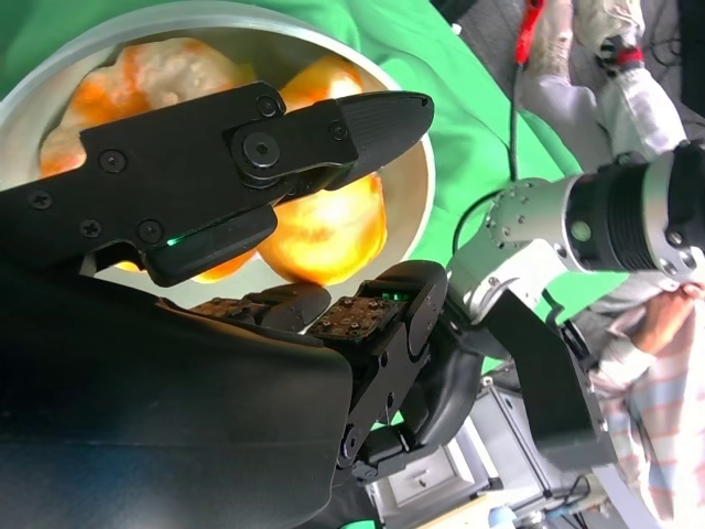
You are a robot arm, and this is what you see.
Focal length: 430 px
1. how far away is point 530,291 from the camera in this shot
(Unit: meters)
0.281 m
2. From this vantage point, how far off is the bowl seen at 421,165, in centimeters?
21.1 cm
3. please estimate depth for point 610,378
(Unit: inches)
37.5 in
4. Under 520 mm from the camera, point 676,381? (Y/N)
N
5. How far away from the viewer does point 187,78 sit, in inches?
7.1 in
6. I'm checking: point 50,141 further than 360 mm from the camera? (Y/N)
N
